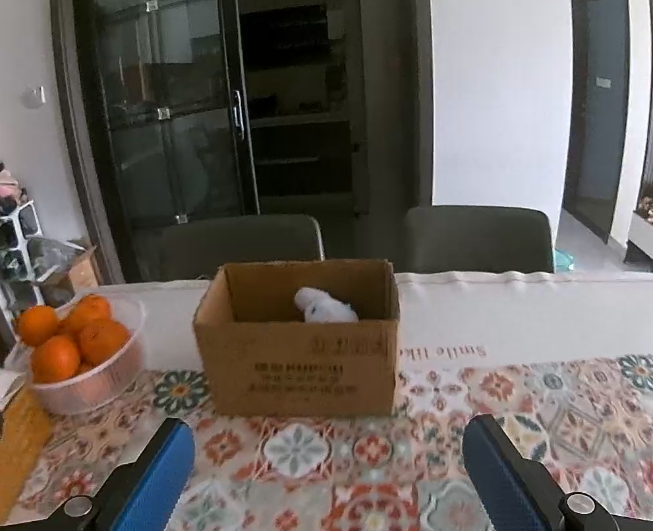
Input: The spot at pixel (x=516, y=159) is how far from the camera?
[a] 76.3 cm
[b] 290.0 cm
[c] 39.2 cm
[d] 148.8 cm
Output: d
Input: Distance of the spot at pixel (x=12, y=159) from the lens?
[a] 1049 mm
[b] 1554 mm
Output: b
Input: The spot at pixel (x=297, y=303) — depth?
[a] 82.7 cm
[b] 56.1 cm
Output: b
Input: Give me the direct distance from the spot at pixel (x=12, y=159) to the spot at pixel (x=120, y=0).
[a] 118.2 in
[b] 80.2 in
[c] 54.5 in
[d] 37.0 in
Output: d
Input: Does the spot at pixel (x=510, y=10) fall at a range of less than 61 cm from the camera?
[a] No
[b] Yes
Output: a
